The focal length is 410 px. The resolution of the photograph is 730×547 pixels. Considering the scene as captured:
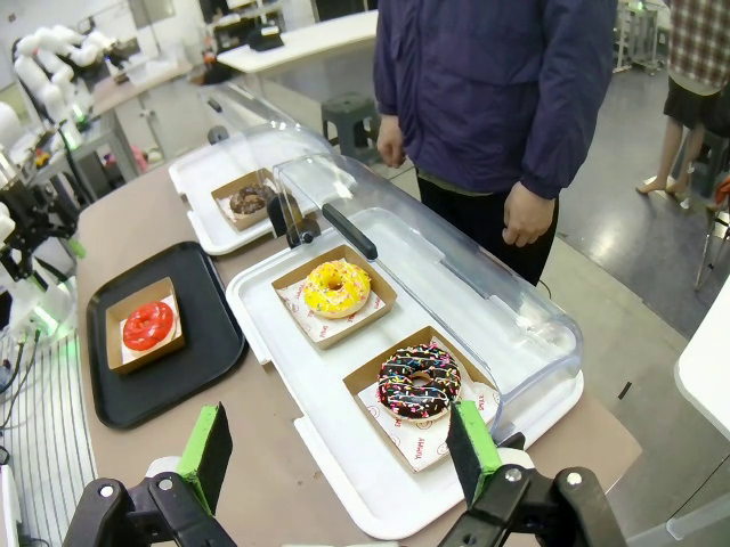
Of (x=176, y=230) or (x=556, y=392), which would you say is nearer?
(x=556, y=392)

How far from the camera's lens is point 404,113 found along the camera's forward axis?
68.6cm

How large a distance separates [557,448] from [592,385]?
3.334 ft

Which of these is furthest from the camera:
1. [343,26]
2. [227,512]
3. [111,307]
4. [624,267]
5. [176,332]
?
[343,26]

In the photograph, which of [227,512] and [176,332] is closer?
[227,512]

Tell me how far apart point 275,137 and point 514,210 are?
38.7cm

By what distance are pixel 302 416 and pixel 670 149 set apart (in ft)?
7.47

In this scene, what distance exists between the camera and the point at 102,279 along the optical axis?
0.73 meters

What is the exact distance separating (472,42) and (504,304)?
1.248ft

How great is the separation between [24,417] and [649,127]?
373.7 cm

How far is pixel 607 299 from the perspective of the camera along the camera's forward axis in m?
1.47

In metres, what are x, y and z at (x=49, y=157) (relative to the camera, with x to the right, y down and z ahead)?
(-1.719, -0.674, 1.706)

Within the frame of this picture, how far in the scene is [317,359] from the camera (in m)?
0.52

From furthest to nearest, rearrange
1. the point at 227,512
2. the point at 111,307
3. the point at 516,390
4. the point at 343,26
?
the point at 343,26 > the point at 111,307 > the point at 227,512 > the point at 516,390

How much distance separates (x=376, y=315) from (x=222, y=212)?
0.43 m

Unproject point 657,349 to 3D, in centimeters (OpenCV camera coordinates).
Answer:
(109.2, 25.3, 126.1)

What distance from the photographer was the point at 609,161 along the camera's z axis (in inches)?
86.16

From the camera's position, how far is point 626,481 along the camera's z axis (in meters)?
0.98

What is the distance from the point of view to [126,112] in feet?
8.97

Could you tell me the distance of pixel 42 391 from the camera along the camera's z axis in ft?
2.37

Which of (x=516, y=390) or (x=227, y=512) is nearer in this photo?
(x=516, y=390)

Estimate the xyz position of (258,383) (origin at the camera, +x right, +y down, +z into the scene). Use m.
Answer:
(-0.141, 0.133, 0.519)

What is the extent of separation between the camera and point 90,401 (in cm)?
52.6
